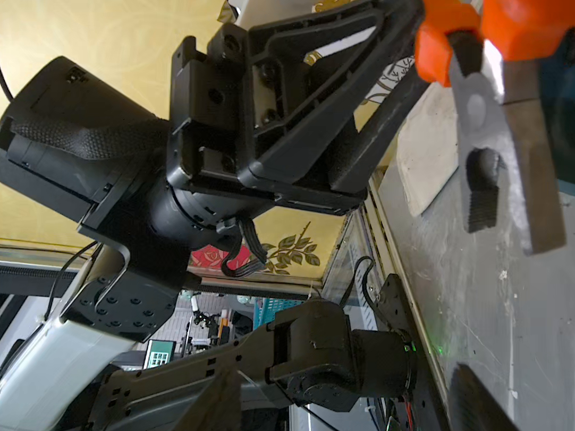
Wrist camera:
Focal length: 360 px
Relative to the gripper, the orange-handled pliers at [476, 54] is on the right.
